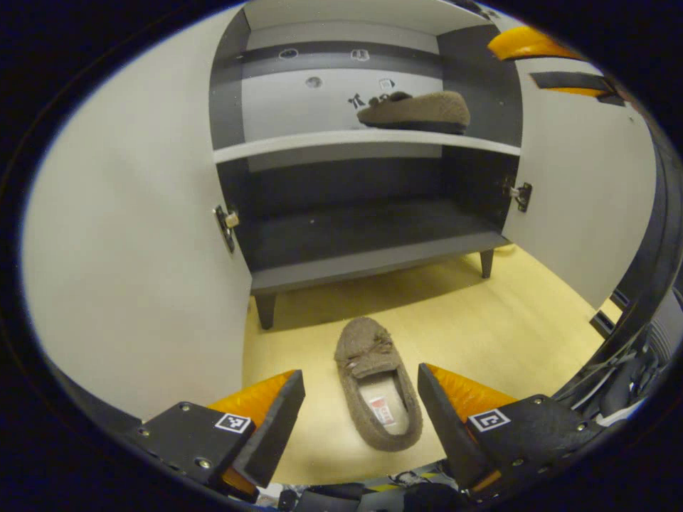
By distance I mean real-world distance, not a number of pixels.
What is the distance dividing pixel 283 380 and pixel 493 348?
0.31 metres

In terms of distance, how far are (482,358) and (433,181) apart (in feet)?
1.63

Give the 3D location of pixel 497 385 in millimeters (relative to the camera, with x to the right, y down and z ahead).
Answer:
(214, 206, 209)

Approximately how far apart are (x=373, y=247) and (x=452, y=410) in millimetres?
311

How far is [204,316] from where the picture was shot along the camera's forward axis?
15.7cm

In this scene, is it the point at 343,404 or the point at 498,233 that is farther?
the point at 498,233

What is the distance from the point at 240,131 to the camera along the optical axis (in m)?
0.37

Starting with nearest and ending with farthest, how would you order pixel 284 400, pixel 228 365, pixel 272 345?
pixel 284 400 → pixel 228 365 → pixel 272 345

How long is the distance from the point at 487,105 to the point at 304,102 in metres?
0.39

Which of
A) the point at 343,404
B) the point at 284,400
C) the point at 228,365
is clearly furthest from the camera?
the point at 343,404

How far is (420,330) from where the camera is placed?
32.3cm

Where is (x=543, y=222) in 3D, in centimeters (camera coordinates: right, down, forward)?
(33.0, -6.3, 25.9)

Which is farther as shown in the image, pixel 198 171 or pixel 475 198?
pixel 475 198

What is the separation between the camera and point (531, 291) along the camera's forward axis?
34.4 centimetres

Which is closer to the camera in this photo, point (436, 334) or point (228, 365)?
point (228, 365)

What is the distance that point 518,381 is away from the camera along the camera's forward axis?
201 millimetres

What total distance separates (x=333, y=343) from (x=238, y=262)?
19.6 cm

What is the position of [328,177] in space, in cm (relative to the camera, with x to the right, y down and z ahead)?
(-3.2, -20.4, 49.3)

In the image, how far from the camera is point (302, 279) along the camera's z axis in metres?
0.32

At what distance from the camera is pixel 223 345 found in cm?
17.2

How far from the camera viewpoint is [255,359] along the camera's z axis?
309 mm

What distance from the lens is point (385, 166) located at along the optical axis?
0.50 metres

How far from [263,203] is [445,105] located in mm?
432
